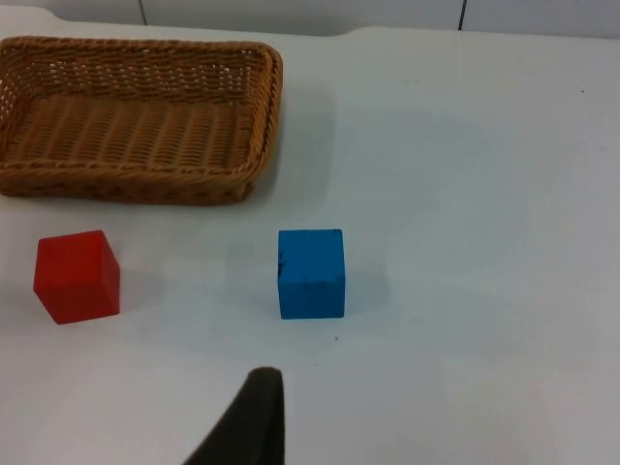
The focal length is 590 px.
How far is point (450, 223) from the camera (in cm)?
52.0
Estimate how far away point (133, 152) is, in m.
0.569
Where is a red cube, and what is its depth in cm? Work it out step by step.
Location: (78, 276)
Edge pixels: (70, 235), (83, 321)
Size in the image = sqrt((83 - 70)**2 + (321 - 235)**2) = 87 px
True size ~ 6.8 cm
Distance = focal length * true size / size in the image = 590 * 6.8 / 87 = 46.1 cm
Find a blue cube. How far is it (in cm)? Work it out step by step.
Location: (311, 274)
Edge pixels: (310, 230), (312, 318)
Size in the image = sqrt((312 - 310)**2 + (318 - 230)**2) = 88 px
True size ~ 6.8 cm
Distance = focal length * true size / size in the image = 590 * 6.8 / 88 = 45.6 cm
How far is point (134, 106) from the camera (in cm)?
61.6
